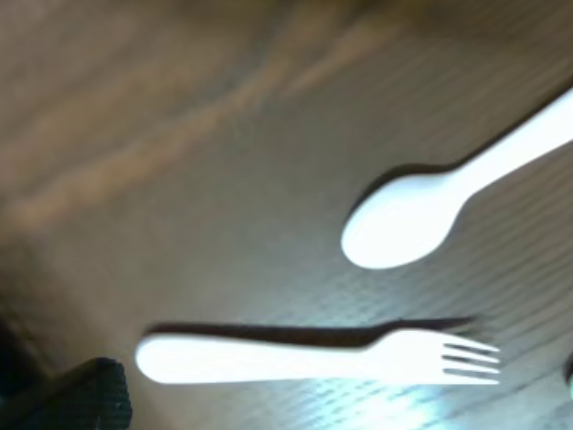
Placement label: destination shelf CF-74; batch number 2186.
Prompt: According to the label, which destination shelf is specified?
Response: Shelf CF-74

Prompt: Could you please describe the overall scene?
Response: A white fork and a white spoon lie apart on a brown surface with a visible wood grain. Light reflects brightly near the bottom of the view, and the utensils cast dark shadows. A dark object intrudes at the lower left corner, and the upper left area is blurred.

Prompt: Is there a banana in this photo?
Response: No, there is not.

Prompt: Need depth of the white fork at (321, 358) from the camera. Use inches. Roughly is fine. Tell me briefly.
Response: Its depth is about 9 inches.

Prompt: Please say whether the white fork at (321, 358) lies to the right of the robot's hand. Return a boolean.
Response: False

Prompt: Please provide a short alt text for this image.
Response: Two white utensils rest on a brown wood-grain surface.

